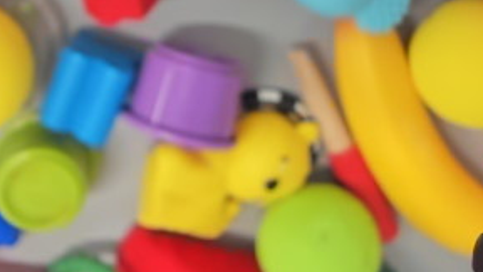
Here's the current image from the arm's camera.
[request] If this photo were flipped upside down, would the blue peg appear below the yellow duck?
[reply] yes
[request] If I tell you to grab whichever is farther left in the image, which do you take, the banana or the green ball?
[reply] the green ball
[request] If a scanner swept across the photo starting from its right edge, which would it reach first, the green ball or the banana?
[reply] the banana
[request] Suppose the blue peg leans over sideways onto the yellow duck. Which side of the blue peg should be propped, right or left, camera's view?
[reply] right
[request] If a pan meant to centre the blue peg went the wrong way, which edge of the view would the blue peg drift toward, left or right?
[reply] left
